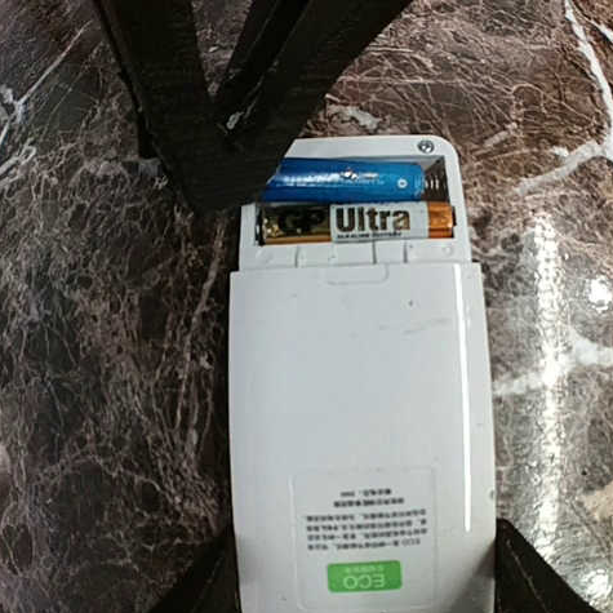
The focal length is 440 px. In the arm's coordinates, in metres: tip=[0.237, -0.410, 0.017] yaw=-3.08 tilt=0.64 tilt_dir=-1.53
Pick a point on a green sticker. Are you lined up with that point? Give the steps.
Green sticker: pixel (376, 574)
Going straight down, the gripper lands at: (368, 546)
Gap right in the image ~ 0.002 m
Gap up in the image ~ -0.002 m
Image right, in the arm's axes = (cos(yaw), sin(yaw)) = (cos(-3.08), sin(-3.08)) = (-0.998, -0.062)
Image up, in the arm's axes = (-sin(yaw), cos(yaw)) = (0.062, -0.998)
Move = gap right * image right + gap up * image up = 0.002 * (-0.998, -0.062) + (-0.002) * (0.062, -0.998) = (-0.002, 0.002) m
Target = tip + move = (0.237, -0.410) + (-0.002, 0.002) = (0.235, -0.408) m
Distance to move = sqrt((-0.002)**2 + 0.002**2) = 0.003 m
Lined up (within 0.02 m)? 0.003 < 0.02, so yes
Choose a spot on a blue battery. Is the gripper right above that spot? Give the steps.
Blue battery: pixel (338, 181)
Going straight down, the gripper lands at: (368, 546)
Gap right in the image ~ -0.005 m
Gap up in the image ~ 0.081 m
Image right, in the arm's axes = (cos(yaw), sin(yaw)) = (cos(-3.08), sin(-3.08)) = (-0.998, -0.062)
Image up, in the arm's axes = (-sin(yaw), cos(yaw)) = (0.062, -0.998)
Move = gap right * image right + gap up * image up = -0.005 * (-0.998, -0.062) + 0.081 * (0.062, -0.998) = (0.010, -0.081) m
Target = tip + move = (0.237, -0.410) + (0.010, -0.081) = (0.247, -0.491) m
Distance to move = sqrt(0.010**2 + (-0.081)**2) = 0.082 m
Lined up (within 0.02 m)? 0.082 >= 0.02, so no
